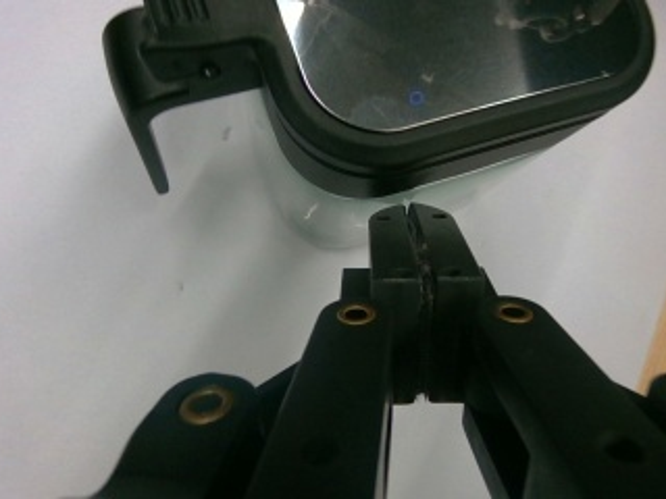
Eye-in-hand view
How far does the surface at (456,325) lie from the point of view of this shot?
Maybe 8.3cm.
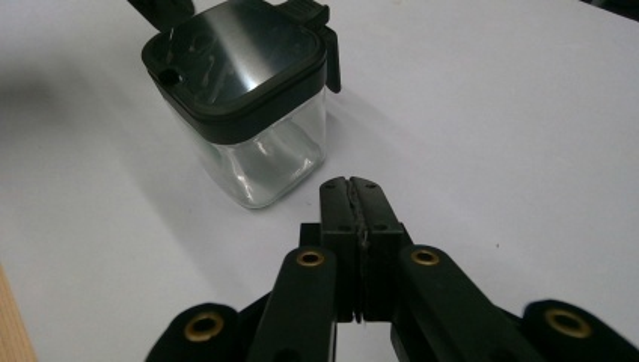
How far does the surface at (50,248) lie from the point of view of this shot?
Maybe 19.6cm.
